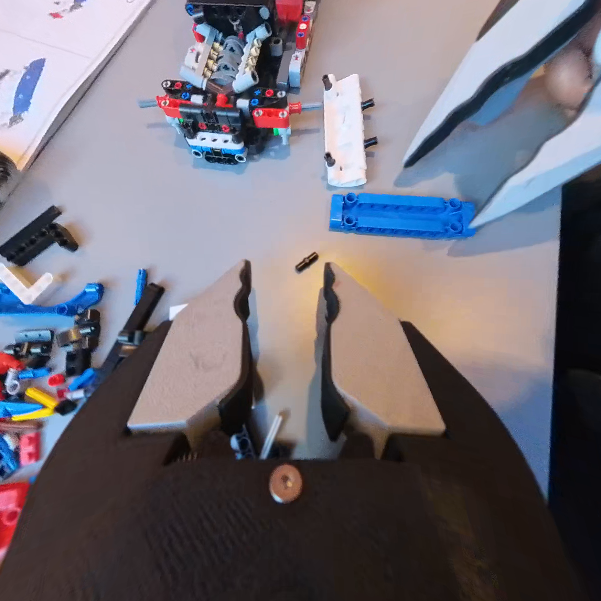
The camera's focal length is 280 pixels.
### Estimate how far from the lens the small black pin near <306, 262> is.
17.3 centimeters

### Next: the blue panel near <401, 215> or the open instruction booklet near <30, 42>, which is closer to the camera?
the blue panel

### i need the depth for the white panel near <345, 130>
19.3 centimeters

### Camera-to-point <326, 447> range?
15.7 centimeters

### I want to know how far point <385, 205> is from the camera.
17.9 centimeters

### Let me know the depth of the half-built car chassis near <230, 77>.
17.4 centimeters

